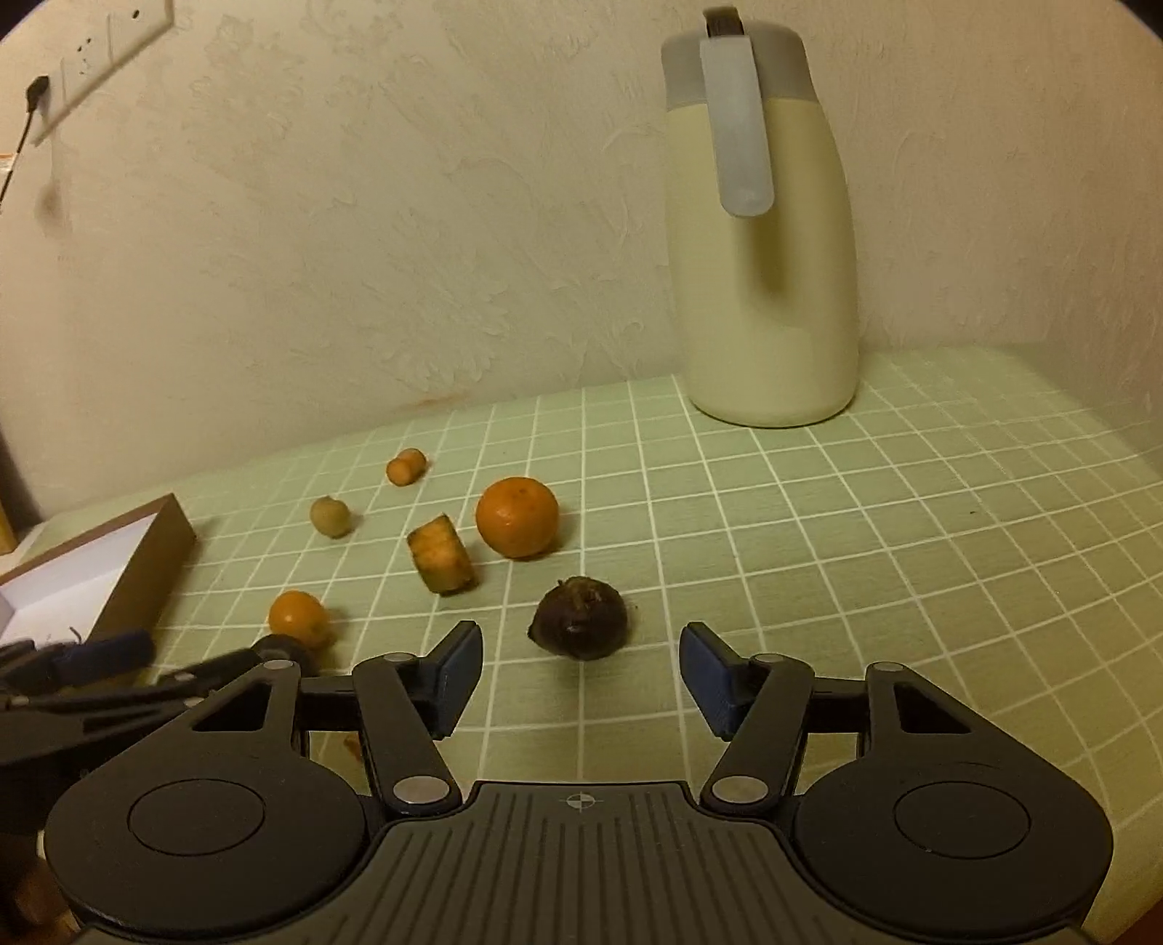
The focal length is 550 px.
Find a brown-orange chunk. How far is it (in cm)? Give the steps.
Position in the image: (440, 555)
Opposite edges: (423, 525), (458, 592)
Apparent size = √((458 - 423)² + (592 - 525)²) = 76 px
Physical size ≈ 3.7 cm
Distance = focal length × physical size / apparent size = 550 × 3.7 / 76 = 26.8 cm
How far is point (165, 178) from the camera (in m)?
0.340
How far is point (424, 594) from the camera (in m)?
0.274
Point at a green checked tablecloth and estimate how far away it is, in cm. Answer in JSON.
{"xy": [873, 539], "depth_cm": 24.3}
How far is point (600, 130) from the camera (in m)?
0.354
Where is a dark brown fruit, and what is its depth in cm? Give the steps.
Position in the image: (580, 616)
Opposite edges: (538, 605), (628, 633)
Apparent size = √((628 - 538)² + (633 - 605)²) = 94 px
Physical size ≈ 3.9 cm
Distance = focal length × physical size / apparent size = 550 × 3.9 / 94 = 22.8 cm
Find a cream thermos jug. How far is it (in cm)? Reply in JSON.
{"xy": [764, 240], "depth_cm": 27.2}
